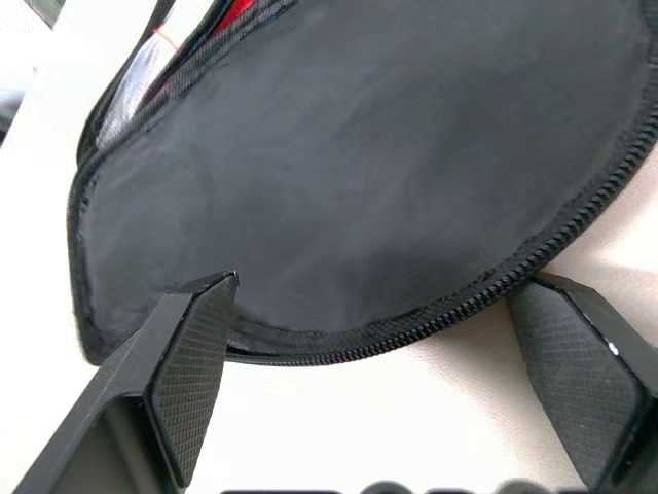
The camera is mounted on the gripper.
For this image, determine the depth of the spot at (416, 104). Use inches. Number only.
Answer: 4
Please report the distance between the lens and the spot at (514, 401). Use inches. Number only.
Answer: 4
Estimate depth: the spot at (345, 143). Use inches. Number only.
Answer: 5
Is the spot at (607, 132) more distant from the camera than 1 in?
Answer: Yes.
For this image, determine the depth of the spot at (502, 341). Use inches. Number only.
Answer: 4
